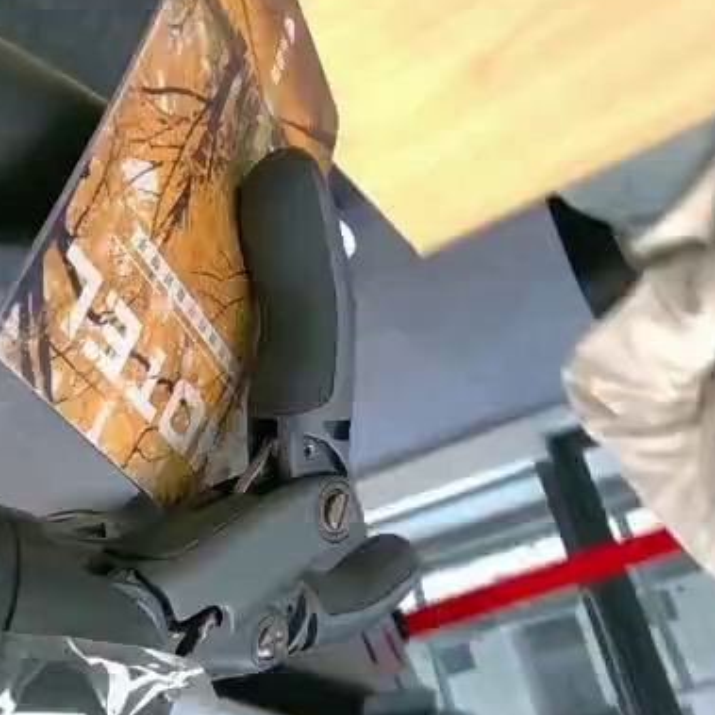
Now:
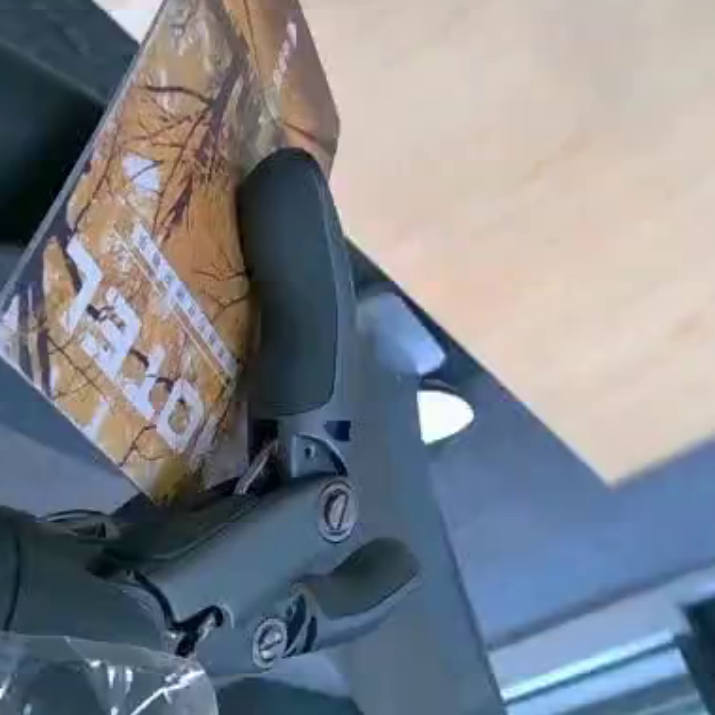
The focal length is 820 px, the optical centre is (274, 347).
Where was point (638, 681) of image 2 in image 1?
[503, 506]
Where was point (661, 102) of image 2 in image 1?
out of view
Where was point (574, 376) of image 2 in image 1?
[372, 121]
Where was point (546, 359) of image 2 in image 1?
[340, 97]
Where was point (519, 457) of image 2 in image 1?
[398, 287]
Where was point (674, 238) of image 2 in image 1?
out of view
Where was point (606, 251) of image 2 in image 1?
out of view
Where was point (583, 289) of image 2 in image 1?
[370, 10]
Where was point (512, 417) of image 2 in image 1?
[391, 246]
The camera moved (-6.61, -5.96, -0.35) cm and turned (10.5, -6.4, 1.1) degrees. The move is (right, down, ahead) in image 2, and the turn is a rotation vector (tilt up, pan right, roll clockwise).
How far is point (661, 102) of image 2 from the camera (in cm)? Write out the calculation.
Match in image 1: out of view, so can't triangulate
Depth by eye ≈ 31.8 cm
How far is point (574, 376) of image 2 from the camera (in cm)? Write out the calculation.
Match in image 1: (372, 121)
Lens distortion: small
Corrected for the turn = (372, 121) rotated by (-10.5, 6.4, -1.1) degrees = (459, 271)
Disparity in x = 459 − 574 = -115 px
Pixels from centre = 459 − 274 = 185 px
Depth = (focal length × move right − pixels from centre × move ahead) ÷ disparity = (820 × (-6.61) − 185 × (-0.35)) ÷ (-115) = (-5420.2 − (-64.75)) ÷ (-115) = -5355.45 ÷ (-115) = 46.6 cm
